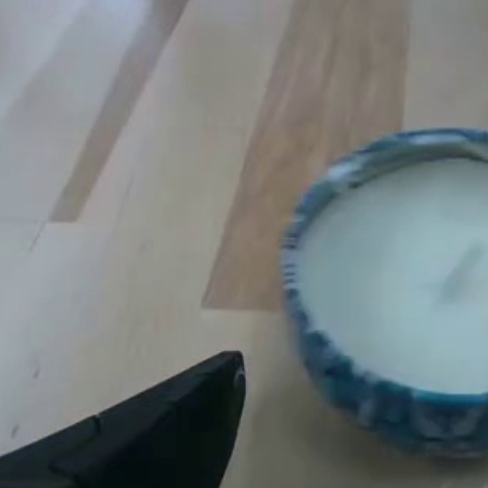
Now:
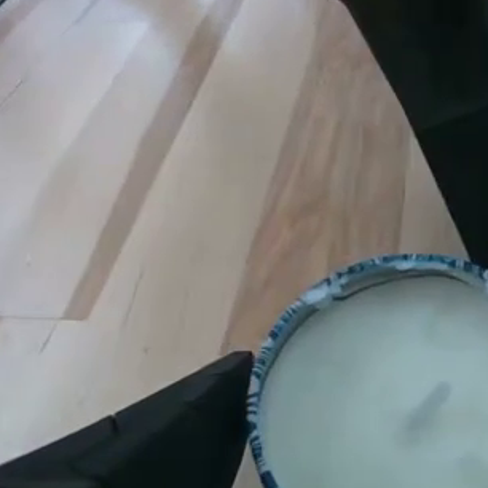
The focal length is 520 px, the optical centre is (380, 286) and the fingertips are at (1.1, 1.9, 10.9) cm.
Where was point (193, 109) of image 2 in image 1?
[178, 27]
